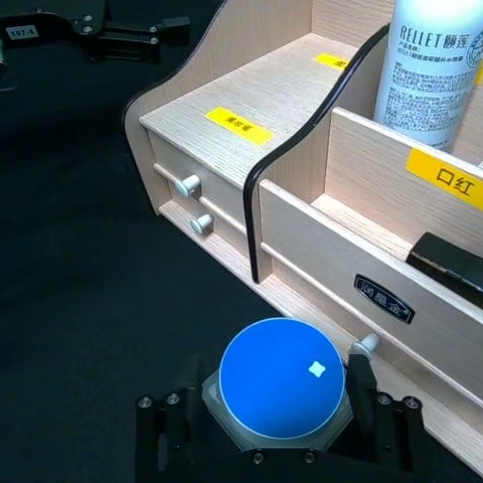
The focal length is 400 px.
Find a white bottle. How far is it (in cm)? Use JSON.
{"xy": [441, 59], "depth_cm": 17.1}
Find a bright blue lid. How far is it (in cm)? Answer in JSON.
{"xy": [282, 377], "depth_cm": 16.8}
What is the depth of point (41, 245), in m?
0.303
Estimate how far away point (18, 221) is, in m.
0.321
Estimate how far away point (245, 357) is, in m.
0.175
